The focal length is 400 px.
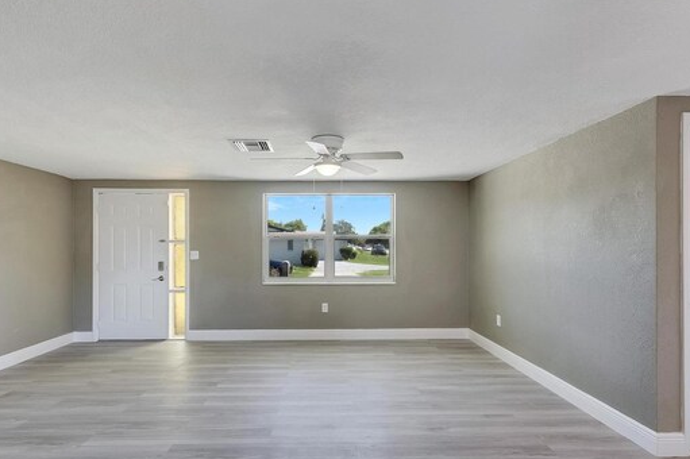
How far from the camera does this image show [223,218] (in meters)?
5.67

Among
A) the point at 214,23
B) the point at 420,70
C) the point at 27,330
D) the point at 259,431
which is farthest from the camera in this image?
the point at 27,330

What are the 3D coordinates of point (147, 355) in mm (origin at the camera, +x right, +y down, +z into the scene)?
(-2417, 1548, 4752)

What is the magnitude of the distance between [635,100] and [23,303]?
6.12 meters

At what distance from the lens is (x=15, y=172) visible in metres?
4.44

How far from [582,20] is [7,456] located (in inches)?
154

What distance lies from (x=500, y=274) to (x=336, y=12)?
4.00 metres

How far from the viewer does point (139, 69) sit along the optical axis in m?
2.11

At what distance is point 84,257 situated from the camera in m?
5.47

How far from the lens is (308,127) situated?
3.13 meters

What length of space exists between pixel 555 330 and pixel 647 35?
102 inches

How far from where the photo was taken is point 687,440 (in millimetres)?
2570

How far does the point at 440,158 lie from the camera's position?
4.35 metres

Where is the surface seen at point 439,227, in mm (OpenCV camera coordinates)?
(1358, -21, 5871)

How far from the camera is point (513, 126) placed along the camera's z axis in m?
3.24

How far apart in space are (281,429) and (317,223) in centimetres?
342

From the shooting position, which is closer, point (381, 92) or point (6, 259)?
point (381, 92)

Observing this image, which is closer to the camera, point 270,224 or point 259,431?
point 259,431

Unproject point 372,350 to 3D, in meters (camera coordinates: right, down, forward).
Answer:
(0.34, 1.55, 5.09)

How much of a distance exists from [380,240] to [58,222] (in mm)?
4382

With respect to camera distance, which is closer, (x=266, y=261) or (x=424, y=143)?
(x=424, y=143)

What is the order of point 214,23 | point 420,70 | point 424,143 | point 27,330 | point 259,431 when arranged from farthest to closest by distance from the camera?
1. point 27,330
2. point 424,143
3. point 259,431
4. point 420,70
5. point 214,23

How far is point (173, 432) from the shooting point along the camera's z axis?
274 centimetres
